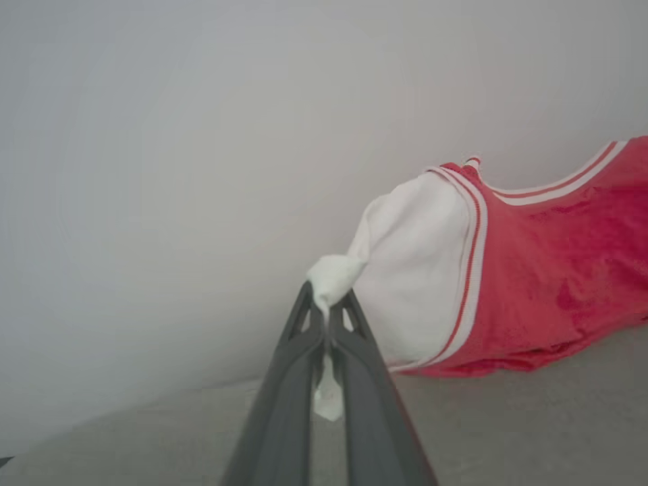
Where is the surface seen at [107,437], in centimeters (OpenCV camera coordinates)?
(-17.2, 15.5, 26.4)

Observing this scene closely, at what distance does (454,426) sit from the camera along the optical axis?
0.222 meters

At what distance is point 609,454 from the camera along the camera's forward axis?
19.1 cm

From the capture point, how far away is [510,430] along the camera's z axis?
216mm

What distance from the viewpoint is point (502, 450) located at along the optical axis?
20.6 cm

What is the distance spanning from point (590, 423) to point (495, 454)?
6.9cm

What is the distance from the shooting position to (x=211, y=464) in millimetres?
228

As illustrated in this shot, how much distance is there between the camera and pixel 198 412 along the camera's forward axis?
0.281 metres

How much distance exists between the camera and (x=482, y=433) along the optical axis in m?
0.216

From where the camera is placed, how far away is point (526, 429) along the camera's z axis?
0.709 ft

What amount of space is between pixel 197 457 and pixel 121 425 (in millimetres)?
90

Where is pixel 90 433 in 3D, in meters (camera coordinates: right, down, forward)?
(-0.192, 0.157, 0.272)

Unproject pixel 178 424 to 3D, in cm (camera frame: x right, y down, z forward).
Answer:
(-11.6, 14.5, 26.7)

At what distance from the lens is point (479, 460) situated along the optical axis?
0.664ft
